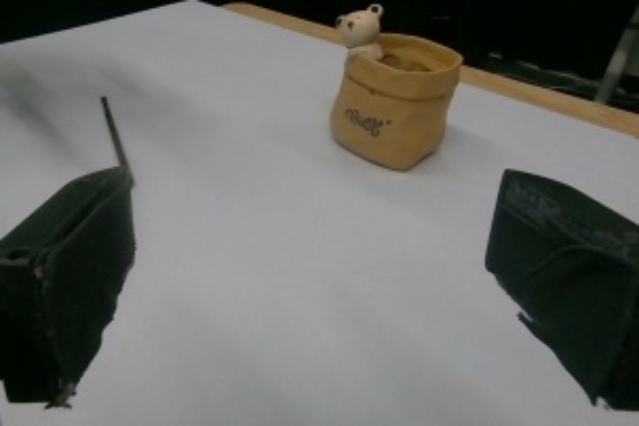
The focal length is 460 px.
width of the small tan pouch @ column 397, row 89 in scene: 7.5 centimetres.
